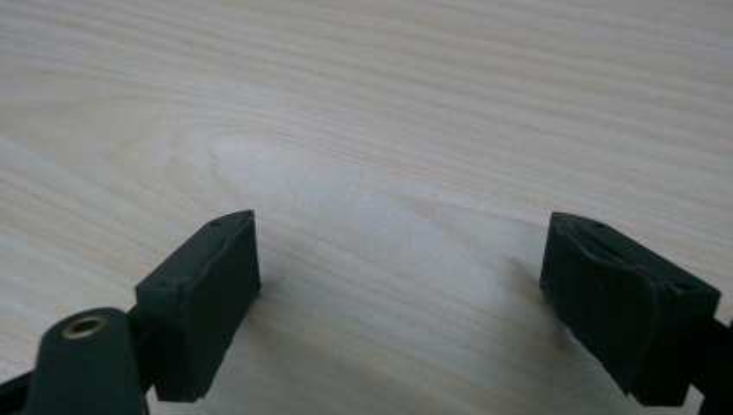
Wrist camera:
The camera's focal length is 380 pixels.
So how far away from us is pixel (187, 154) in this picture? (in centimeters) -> 12.6 centimeters
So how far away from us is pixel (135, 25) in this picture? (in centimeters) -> 16.0 centimeters
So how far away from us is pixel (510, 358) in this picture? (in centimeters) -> 9.4 centimeters
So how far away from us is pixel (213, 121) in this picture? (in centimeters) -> 13.3 centimeters
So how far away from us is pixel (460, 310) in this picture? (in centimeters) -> 10.0 centimeters
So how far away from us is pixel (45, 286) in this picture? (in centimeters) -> 10.4 centimeters
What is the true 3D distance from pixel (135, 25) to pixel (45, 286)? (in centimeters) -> 11.6 centimeters
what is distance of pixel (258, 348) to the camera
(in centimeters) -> 9.6 centimeters
